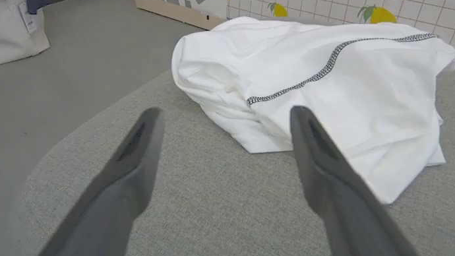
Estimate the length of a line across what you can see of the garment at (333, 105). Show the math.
Real size ~ 23.4 cm
Endpoints: (176, 83), (441, 120)
Size in pixels = sqrt((441 - 176)**2 + (120 - 83)**2) = 268 px
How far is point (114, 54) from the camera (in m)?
1.26
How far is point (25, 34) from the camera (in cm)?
118.8
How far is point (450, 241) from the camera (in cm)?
21.1
